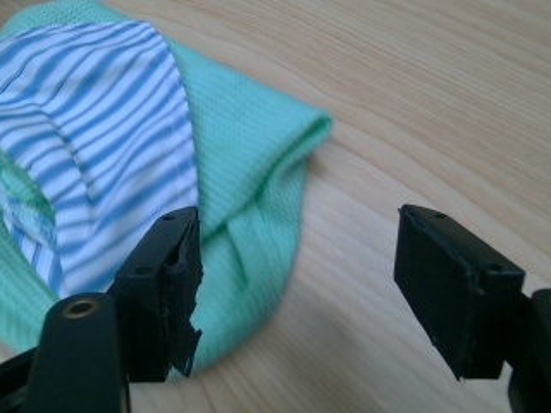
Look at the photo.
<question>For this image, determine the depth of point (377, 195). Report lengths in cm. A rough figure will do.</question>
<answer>Approximately 16 cm.</answer>
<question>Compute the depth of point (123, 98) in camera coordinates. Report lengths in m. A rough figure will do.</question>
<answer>Approximately 0.16 m.</answer>
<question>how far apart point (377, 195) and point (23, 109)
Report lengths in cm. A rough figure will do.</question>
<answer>Approximately 15 cm.</answer>
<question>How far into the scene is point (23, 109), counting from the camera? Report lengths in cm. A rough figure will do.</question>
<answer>Approximately 15 cm.</answer>
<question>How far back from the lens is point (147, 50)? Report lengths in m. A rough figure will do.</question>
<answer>Approximately 0.17 m.</answer>
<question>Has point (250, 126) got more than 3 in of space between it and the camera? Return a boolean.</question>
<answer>True</answer>
